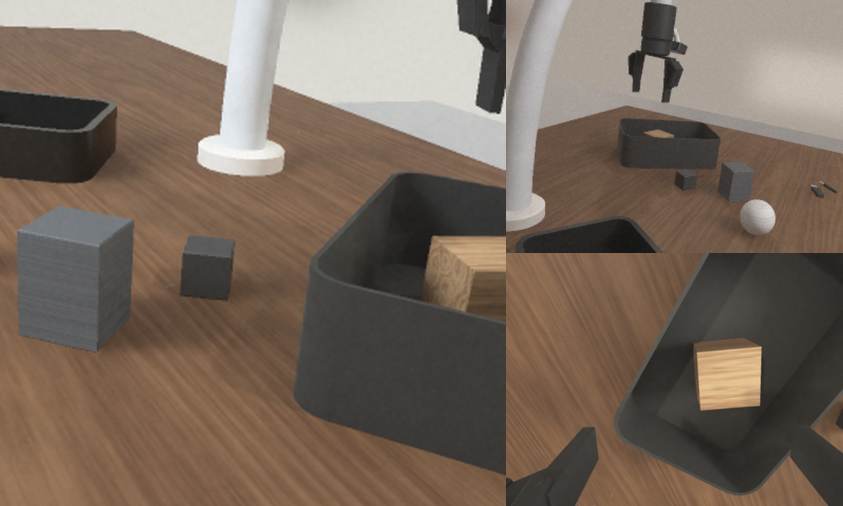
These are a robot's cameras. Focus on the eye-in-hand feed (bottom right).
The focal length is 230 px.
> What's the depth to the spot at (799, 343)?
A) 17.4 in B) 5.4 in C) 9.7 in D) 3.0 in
C) 9.7 in
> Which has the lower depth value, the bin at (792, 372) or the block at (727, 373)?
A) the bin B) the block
B) the block
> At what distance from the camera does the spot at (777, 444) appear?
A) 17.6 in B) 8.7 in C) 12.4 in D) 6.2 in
B) 8.7 in
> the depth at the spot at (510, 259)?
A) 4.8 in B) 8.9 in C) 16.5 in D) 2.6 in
B) 8.9 in
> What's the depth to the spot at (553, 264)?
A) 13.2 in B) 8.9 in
B) 8.9 in
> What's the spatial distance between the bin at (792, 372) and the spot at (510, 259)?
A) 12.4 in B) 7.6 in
A) 12.4 in
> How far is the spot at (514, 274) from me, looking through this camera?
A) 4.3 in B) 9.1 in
B) 9.1 in
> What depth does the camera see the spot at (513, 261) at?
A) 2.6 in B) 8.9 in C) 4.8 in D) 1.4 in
B) 8.9 in
